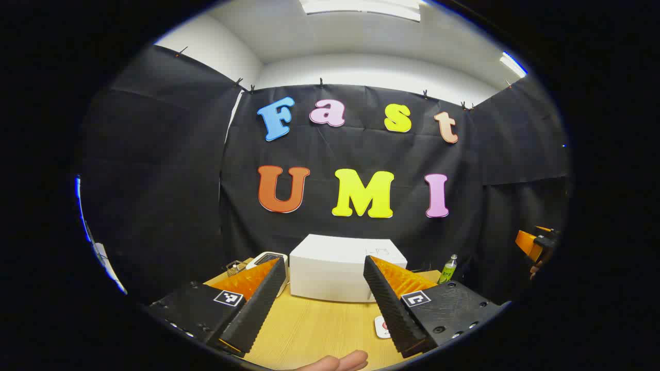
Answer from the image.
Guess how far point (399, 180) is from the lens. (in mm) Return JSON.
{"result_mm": 902}
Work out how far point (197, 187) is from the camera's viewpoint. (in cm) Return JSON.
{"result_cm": 76.0}
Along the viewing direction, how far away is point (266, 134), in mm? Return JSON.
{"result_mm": 965}
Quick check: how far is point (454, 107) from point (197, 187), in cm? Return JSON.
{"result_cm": 197.8}
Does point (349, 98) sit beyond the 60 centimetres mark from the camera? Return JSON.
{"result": true}
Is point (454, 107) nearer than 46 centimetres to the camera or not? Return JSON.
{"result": false}
